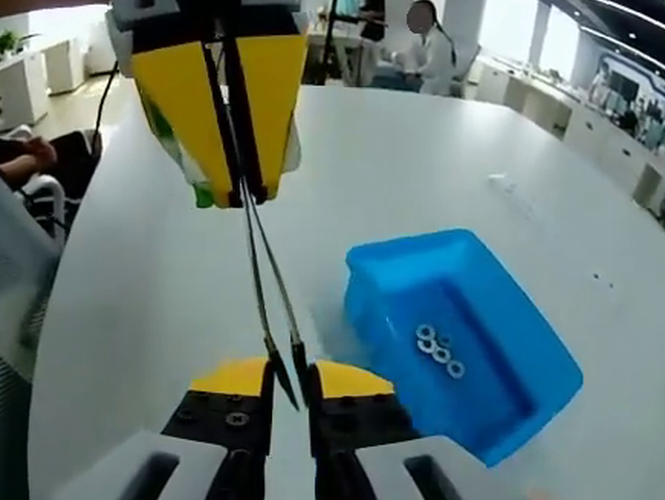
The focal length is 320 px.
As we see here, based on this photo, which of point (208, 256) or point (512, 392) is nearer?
point (512, 392)

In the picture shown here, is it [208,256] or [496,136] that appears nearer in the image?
[208,256]

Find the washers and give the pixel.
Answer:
(439, 350)

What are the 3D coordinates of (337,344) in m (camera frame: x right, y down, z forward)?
(0.004, 0.067, 0.222)

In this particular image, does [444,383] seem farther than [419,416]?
Yes

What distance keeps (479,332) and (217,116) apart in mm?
250

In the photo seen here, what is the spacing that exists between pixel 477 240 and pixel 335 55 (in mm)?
2205

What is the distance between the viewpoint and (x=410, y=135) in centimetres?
54.0

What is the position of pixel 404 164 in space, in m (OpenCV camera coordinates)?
(0.106, -0.121, 0.449)

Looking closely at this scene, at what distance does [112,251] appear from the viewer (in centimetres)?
24.2

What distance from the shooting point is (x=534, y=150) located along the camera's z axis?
2.095ft

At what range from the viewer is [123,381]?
0.166 meters

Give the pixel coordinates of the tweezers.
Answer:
[262, 285]

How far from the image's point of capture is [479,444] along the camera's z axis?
173mm

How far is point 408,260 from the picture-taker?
24.9cm

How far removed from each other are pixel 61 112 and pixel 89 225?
318.6cm

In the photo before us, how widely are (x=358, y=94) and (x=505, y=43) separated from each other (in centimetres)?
454.5

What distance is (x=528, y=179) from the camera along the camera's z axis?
1.635 ft

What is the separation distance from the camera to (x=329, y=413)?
0.079 metres
